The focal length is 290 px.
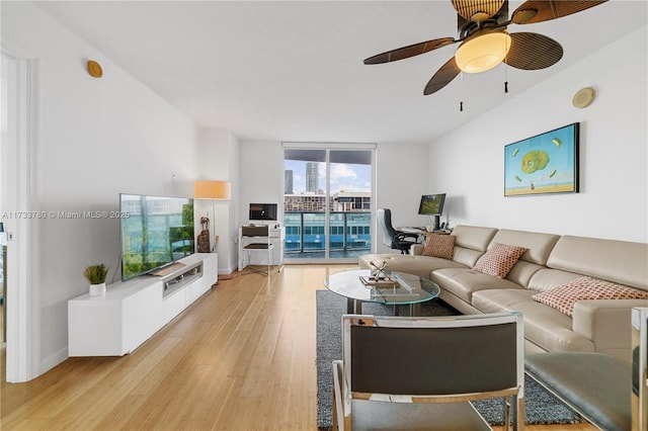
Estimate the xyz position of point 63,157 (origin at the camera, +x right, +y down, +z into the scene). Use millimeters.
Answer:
(-1951, -436, 2160)

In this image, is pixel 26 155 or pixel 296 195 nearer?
pixel 26 155

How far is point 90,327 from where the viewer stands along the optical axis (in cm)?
213

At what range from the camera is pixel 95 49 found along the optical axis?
2451 mm

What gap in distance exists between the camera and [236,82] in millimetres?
3066

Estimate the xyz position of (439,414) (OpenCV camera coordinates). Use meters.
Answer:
(0.39, 0.66, 0.96)

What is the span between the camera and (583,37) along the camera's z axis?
228cm

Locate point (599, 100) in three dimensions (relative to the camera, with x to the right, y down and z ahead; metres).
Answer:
(2.37, -0.99, 2.48)

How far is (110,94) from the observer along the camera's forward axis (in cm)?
267

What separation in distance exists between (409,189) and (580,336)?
14.8ft

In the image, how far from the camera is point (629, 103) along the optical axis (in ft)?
7.40

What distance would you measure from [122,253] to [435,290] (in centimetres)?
265

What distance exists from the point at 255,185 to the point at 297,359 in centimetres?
415

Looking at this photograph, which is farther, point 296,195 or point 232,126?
point 296,195

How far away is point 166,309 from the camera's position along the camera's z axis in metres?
2.83

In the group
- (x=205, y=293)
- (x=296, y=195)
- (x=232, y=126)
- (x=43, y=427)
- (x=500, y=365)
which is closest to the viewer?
(x=500, y=365)

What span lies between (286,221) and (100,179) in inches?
148

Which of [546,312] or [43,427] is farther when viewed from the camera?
[546,312]

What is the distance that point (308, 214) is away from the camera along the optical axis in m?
6.18

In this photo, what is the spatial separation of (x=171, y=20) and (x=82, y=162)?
133 cm

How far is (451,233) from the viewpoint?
14.8 ft

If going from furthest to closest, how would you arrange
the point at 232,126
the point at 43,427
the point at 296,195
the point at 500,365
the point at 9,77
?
the point at 296,195, the point at 232,126, the point at 9,77, the point at 43,427, the point at 500,365

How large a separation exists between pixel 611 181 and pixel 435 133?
119 inches
